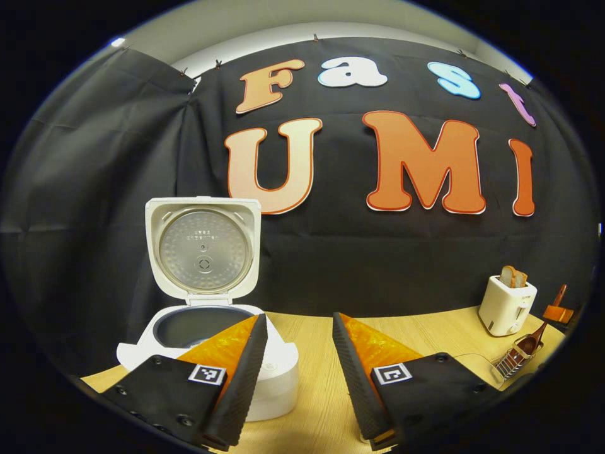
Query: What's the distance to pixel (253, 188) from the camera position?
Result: 22.8in
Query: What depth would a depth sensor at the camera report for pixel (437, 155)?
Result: 16.5in
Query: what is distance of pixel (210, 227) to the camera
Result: 14.7in
